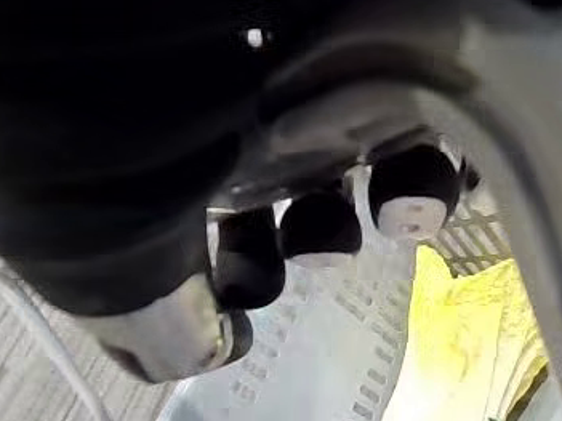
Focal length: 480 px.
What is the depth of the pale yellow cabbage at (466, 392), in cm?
31.6
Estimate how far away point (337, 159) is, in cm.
8.1
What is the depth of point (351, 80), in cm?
6.5
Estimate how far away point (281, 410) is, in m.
0.299
